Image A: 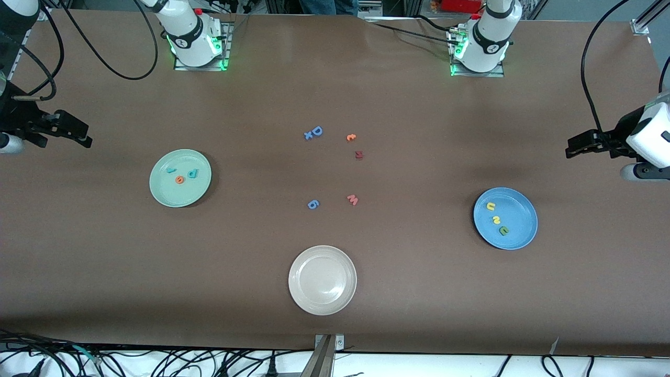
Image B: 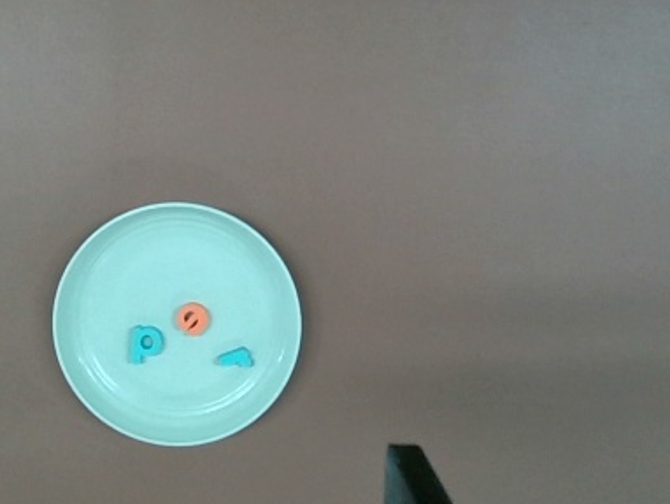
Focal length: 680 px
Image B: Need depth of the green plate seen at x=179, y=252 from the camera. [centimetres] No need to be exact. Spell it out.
fifty-five centimetres
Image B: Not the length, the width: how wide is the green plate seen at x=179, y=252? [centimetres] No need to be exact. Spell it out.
twenty centimetres
